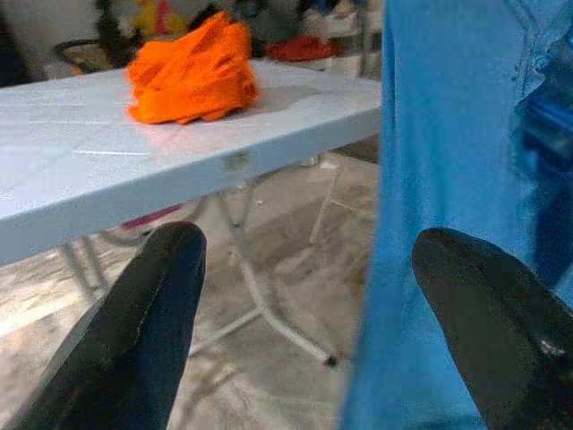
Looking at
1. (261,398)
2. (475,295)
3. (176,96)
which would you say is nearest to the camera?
(475,295)

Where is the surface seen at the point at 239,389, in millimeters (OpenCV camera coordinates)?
(-129, 450, 933)

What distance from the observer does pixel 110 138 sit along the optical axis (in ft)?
1.489

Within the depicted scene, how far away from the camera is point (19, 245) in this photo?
307 millimetres

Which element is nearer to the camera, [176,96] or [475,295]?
[475,295]

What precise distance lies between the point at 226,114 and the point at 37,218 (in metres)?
0.282

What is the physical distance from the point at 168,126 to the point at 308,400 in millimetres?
738

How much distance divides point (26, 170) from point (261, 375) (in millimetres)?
772

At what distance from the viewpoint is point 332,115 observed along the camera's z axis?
0.495 m

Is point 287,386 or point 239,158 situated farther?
point 287,386

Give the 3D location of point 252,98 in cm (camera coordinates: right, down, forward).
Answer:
(-5.1, -16.0, 50.8)

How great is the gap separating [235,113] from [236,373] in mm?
730

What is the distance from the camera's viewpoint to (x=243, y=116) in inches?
19.73

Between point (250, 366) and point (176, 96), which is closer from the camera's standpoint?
point (176, 96)

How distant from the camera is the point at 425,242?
0.317 feet

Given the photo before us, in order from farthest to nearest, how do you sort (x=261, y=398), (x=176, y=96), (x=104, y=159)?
(x=261, y=398), (x=176, y=96), (x=104, y=159)

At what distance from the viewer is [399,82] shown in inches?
12.67

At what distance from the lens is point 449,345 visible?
0.286 feet

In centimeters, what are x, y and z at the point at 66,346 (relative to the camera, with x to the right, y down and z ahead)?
(-3.7, 2.2, 6.1)

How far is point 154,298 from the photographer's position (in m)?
0.066

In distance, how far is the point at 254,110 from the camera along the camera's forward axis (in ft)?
1.725

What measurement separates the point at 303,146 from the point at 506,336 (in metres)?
0.410
